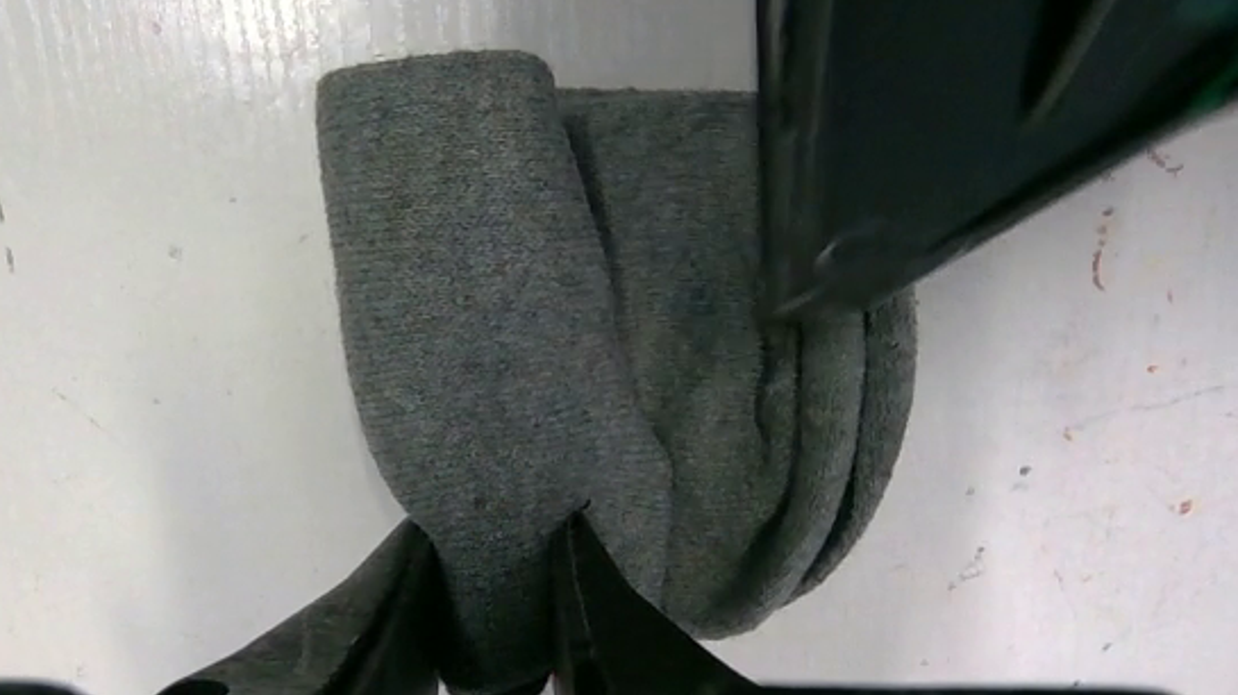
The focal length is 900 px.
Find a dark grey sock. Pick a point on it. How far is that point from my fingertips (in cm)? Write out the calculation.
Where the fingertips would meet: pixel (497, 529), depth ≈ 14.9 cm
Dark grey sock: pixel (559, 348), depth ≈ 12.1 cm
Ahead = object depth - fingertip depth = 12.1 - 14.9 = -2.8 cm
Right of the fingertips ≈ 0.9 cm
Down from the fingertips ≈ -2.8 cm
Straight-line distance = √(ahead² + right² + down²) = √((-2.8)² + 0.9² + (-2.8)²) = 4.1 cm
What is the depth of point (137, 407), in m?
0.153
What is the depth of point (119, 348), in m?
0.150
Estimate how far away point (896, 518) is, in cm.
16.0
